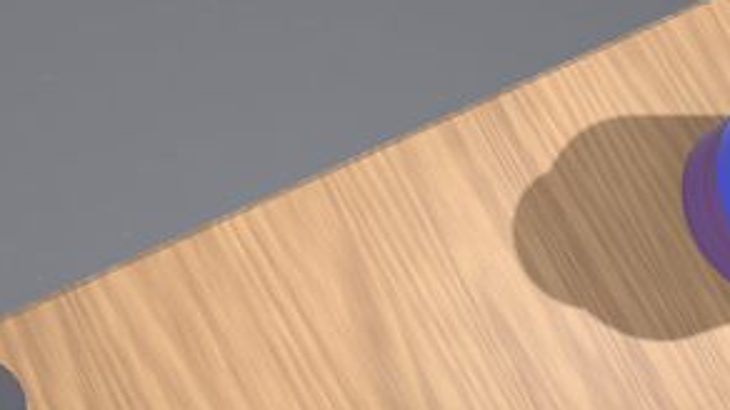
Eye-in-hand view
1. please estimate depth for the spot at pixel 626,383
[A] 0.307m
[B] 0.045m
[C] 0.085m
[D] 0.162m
D
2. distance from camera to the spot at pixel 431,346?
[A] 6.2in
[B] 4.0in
A
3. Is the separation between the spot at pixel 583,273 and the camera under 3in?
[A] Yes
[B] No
B
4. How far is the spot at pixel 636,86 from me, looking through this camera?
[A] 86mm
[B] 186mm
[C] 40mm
B
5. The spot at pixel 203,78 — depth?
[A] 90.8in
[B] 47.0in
B
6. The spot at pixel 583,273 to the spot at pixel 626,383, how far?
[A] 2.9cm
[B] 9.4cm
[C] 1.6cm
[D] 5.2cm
A
